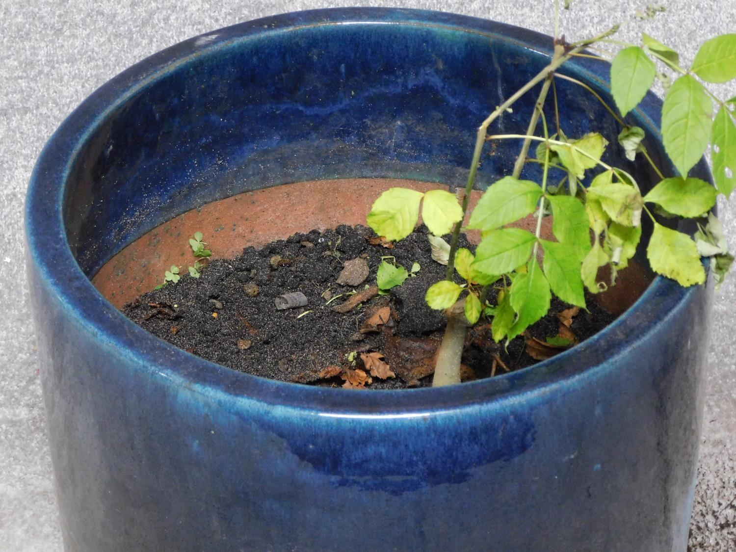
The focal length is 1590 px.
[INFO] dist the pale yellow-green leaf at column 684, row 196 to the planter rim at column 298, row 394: 283 millimetres
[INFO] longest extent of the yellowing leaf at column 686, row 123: 60 millimetres
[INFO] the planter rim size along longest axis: 412 millimetres
